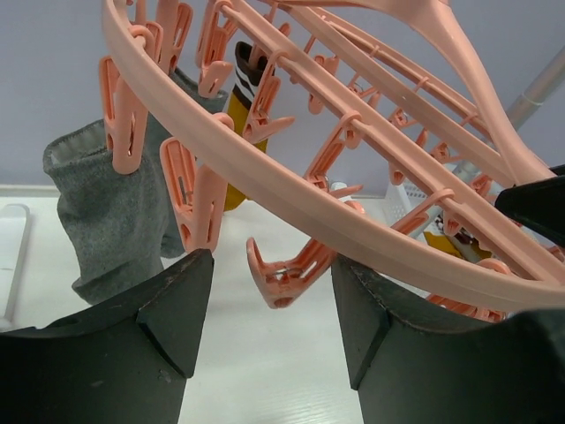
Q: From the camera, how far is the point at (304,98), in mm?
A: 517mm
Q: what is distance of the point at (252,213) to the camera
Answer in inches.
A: 23.6in
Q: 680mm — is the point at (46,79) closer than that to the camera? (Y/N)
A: Y
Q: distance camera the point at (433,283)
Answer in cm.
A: 12.3cm
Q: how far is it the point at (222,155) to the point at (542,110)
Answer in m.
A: 0.713m
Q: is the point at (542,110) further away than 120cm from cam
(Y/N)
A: N
